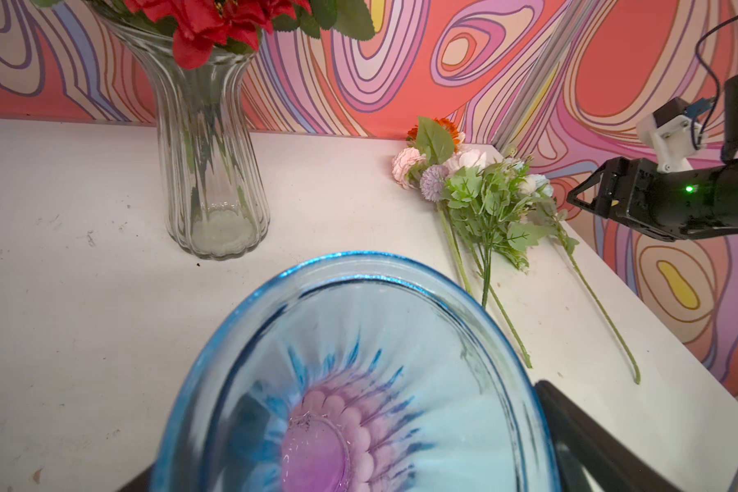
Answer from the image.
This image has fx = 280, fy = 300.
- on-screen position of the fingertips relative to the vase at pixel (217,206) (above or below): Below
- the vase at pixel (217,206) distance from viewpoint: 276 mm
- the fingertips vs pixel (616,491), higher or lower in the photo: Higher
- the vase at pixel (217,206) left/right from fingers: Left: 178 mm
